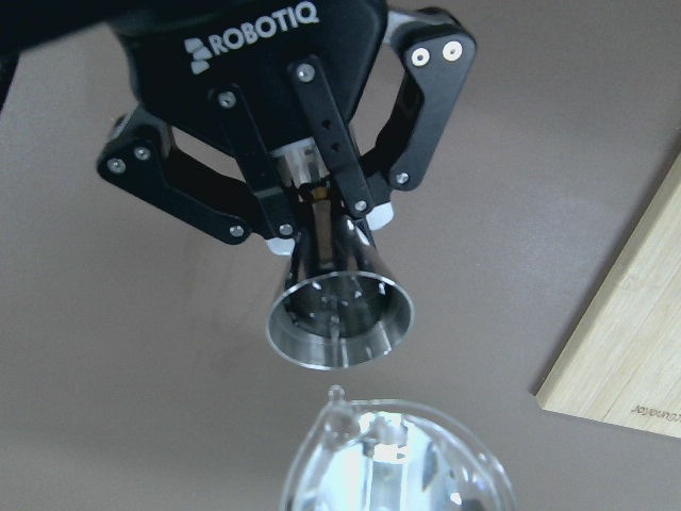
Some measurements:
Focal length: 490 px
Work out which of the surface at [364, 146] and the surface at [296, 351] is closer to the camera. The surface at [296, 351]
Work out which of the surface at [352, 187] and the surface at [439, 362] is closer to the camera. The surface at [352, 187]
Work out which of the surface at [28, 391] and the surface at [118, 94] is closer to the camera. The surface at [118, 94]
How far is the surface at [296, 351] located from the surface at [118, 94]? 26.0 centimeters
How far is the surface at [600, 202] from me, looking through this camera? 38.6 centimeters
